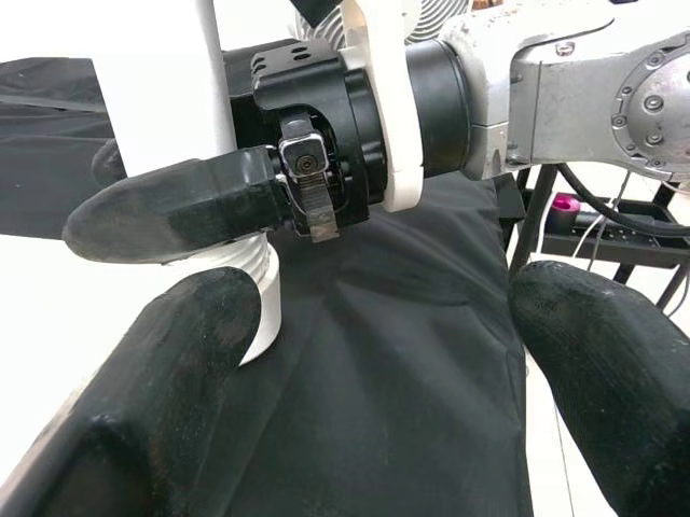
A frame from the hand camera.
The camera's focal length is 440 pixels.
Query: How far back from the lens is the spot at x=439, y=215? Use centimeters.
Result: 29.5 cm.
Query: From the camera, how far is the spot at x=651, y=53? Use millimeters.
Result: 128 mm.
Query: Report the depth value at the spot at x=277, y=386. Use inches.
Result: 7.4 in.
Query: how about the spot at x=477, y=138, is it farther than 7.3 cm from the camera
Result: Yes.
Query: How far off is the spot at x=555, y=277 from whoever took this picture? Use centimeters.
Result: 8.6 cm.
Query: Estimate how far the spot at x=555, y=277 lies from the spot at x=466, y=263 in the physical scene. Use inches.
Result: 6.9 in.
